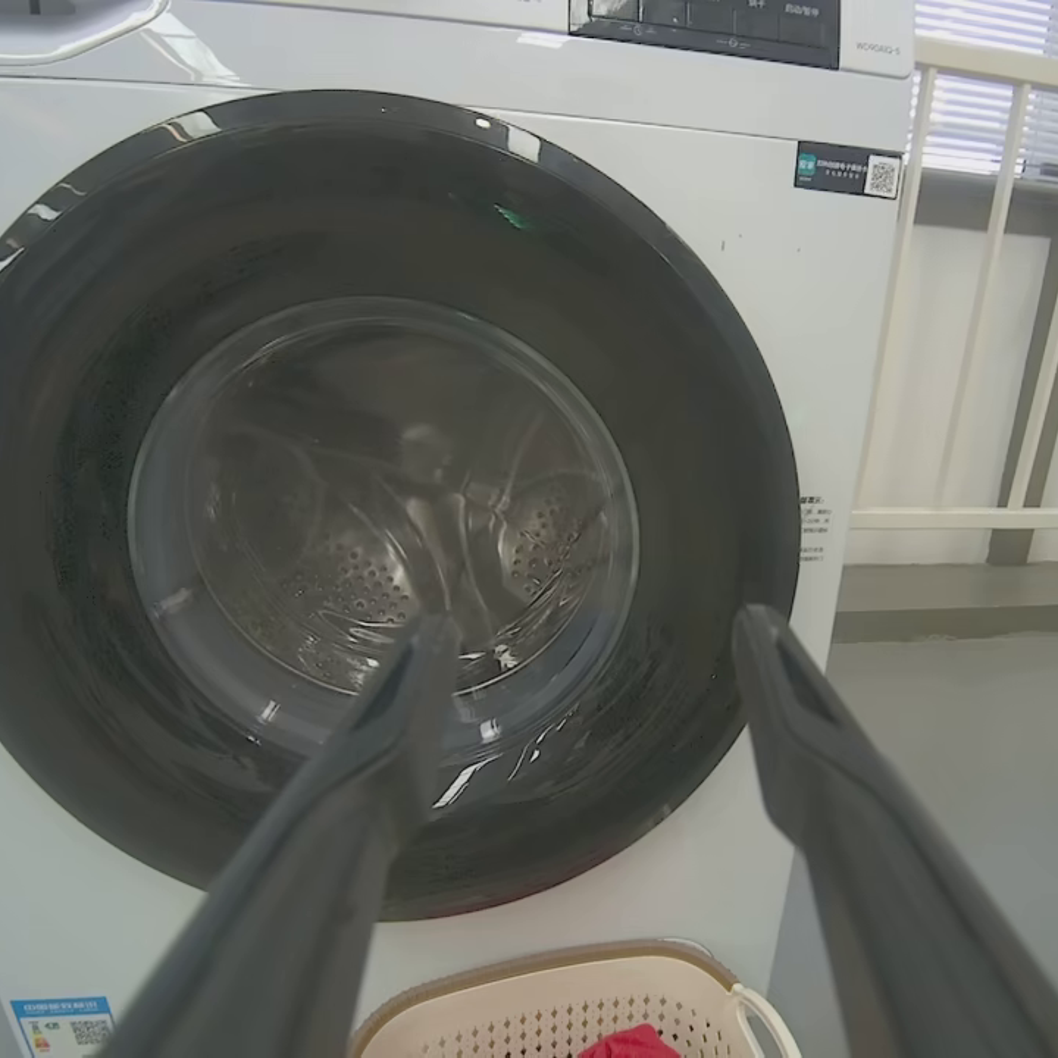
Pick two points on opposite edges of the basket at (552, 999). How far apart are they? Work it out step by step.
Physical size ≈ 25.4 cm
Edges: (391, 999), (764, 999)
Size in pixels = 764 - 391 = 373 px
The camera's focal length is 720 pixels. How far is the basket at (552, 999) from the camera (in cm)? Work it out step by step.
Depth = focal length * physical size / size in pixels = 720 * 25.4 / 373 = 49.0 cm
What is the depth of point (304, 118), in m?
0.316
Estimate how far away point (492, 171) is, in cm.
33.9
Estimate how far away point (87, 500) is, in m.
0.370
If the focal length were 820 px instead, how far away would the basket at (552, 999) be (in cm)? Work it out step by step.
Depth = focal length * physical size / size in pixels = 820 * 25.4 / 373 = 55.8 cm
